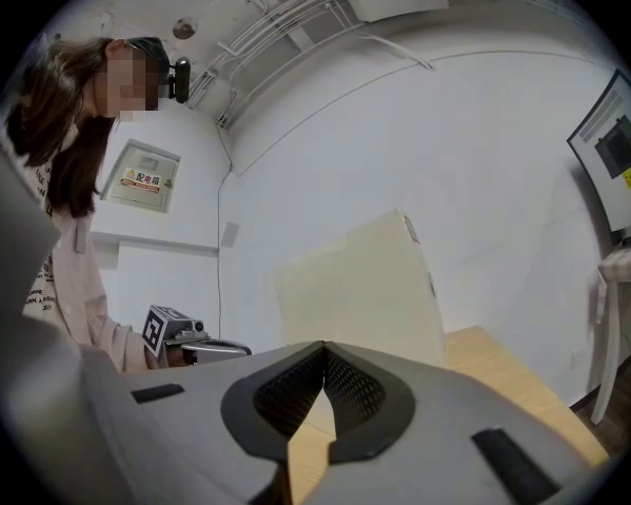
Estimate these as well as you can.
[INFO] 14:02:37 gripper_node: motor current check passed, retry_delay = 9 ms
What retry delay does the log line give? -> The log gives a retry delay of 9 ms.
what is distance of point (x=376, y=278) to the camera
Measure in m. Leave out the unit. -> 0.171
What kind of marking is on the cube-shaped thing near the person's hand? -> It has a black-and-white square pattern, like a printed visual marker.
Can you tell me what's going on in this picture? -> A long-haired person in a pale pink top stands at the left of a white-walled room, seen past a gripper's dark jaws, with a pale upright panel-like object and a light wooden surface ahead.
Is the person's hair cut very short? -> No, it's long.
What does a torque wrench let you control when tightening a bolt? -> How much turning force is applied.
